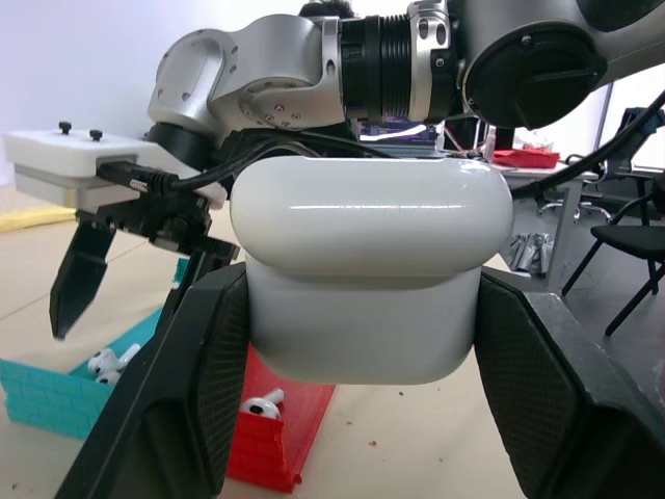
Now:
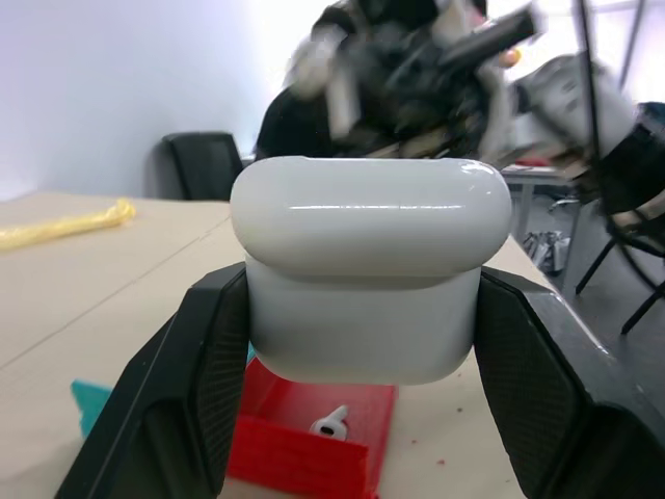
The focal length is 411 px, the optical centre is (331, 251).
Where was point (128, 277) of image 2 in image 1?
hidden
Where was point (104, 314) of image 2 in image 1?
hidden
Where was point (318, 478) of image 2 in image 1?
[236, 454]
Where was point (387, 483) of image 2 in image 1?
[313, 463]
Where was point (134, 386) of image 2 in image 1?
on the gripper
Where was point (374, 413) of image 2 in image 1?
[312, 395]
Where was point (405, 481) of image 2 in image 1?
[333, 461]
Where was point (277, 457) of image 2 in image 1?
hidden
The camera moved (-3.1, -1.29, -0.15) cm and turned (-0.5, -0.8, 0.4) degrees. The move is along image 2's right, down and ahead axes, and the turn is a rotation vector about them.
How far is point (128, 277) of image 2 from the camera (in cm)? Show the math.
Same point in image 1: hidden, so can't triangulate
Depth ≈ 42.1 cm
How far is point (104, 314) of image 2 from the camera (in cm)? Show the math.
Same point in image 1: hidden, so can't triangulate
Depth ≈ 34.5 cm
